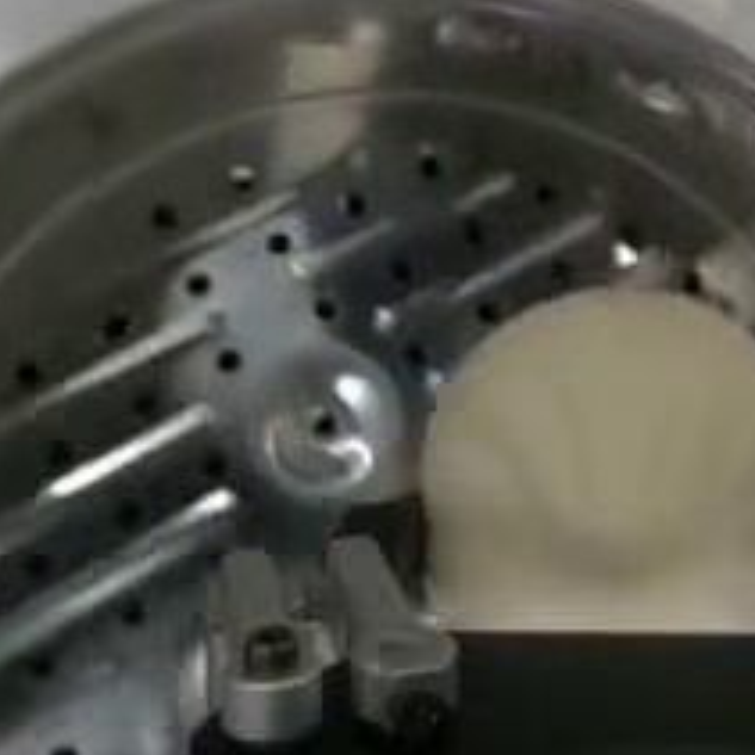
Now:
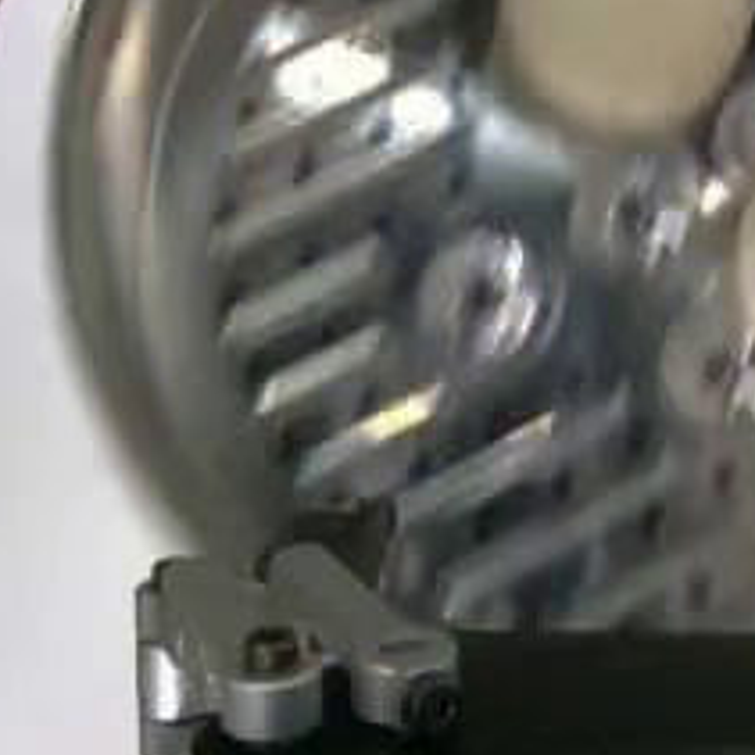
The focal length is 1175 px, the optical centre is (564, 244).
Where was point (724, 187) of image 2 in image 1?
hidden
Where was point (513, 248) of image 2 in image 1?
hidden
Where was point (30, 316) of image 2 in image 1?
out of view
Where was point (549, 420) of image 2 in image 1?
out of view
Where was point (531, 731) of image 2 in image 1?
on the gripper
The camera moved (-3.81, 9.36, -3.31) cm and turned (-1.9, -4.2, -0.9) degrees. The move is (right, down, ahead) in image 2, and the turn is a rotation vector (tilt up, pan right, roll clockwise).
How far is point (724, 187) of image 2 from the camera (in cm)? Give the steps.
Match in image 1: hidden, so can't triangulate
Depth by eye ≈ 35.8 cm
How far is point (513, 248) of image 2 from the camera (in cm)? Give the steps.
Match in image 1: hidden, so can't triangulate
Depth by eye ≈ 34.9 cm
